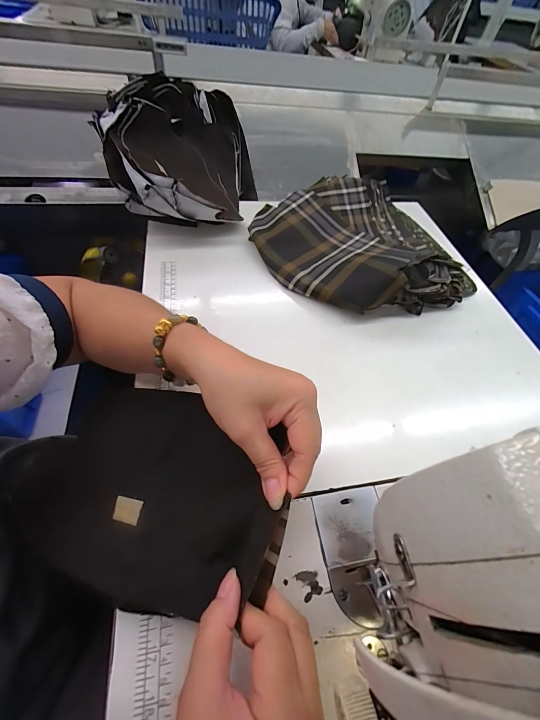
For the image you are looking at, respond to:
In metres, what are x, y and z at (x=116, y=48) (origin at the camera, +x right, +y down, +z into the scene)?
(-0.331, -0.673, 0.649)

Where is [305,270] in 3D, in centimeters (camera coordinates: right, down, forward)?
(5.2, -13.0, 43.3)

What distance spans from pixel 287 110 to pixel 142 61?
34.3 centimetres

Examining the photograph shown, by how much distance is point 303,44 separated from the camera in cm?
146.2

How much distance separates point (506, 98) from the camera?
85.1 centimetres

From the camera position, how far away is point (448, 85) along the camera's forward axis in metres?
0.795

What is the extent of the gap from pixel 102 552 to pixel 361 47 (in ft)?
6.858

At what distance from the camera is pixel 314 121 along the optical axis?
76.0 cm

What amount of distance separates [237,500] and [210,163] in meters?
0.598

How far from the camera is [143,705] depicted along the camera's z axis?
0.656 ft

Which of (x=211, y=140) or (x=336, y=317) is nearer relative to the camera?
(x=336, y=317)

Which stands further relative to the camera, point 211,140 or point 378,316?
point 211,140

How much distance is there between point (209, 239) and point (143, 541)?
423 millimetres

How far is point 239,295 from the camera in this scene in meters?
0.428

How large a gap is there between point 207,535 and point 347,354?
0.267 metres

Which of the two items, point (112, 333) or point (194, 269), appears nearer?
point (112, 333)

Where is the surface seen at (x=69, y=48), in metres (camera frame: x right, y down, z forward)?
(-0.428, -0.664, 0.640)

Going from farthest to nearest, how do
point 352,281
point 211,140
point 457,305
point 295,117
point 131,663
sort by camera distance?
point 295,117 > point 211,140 > point 457,305 > point 352,281 > point 131,663

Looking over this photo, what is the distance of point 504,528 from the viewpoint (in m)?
0.087

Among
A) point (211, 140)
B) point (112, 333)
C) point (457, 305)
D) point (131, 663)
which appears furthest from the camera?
point (211, 140)

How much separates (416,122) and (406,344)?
82.8 cm

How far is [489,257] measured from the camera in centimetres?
110.5

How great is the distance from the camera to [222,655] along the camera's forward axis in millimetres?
169
